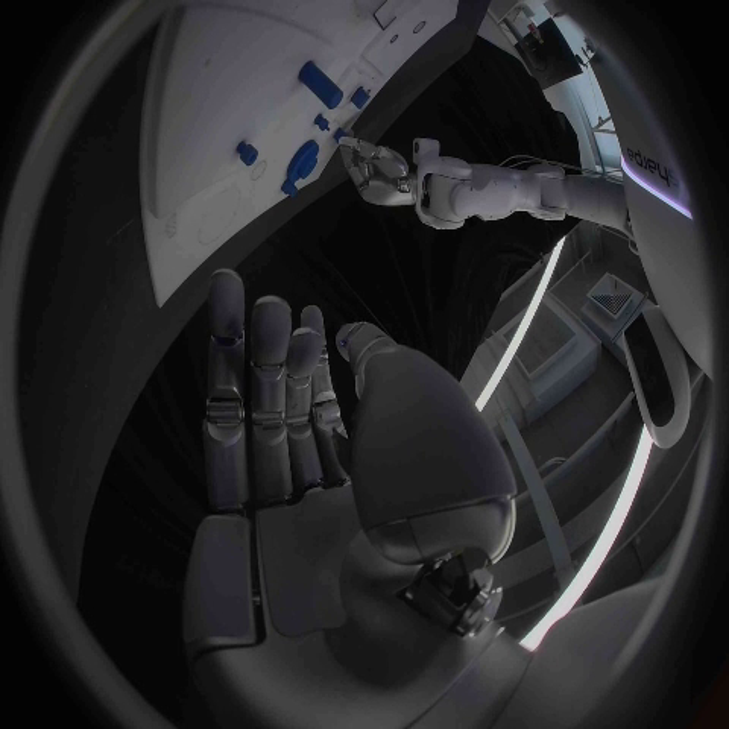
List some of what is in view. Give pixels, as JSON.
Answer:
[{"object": "open palm", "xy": [290, 441]}]

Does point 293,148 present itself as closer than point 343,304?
Yes

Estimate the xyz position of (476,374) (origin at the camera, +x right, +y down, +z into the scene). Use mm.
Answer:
(1724, 125, 2723)

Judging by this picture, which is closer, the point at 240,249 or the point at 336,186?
the point at 240,249

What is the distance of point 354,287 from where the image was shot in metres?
0.71

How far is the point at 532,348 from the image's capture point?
195.3 cm

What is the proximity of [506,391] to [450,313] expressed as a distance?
172.6 centimetres

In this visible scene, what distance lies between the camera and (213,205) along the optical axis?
0.14 m

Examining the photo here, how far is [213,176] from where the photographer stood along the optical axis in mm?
104

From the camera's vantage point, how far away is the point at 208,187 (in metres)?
0.11

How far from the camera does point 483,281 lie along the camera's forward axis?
1.14m

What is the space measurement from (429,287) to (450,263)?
0.599 ft

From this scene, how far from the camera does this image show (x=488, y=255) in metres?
1.05

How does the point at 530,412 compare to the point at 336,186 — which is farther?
the point at 530,412

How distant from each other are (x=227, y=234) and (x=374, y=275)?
0.61 meters

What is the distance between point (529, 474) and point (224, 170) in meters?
2.27

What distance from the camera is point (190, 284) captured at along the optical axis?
0.676ft

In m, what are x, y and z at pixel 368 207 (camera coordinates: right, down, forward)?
(0.037, -0.478, 0.696)
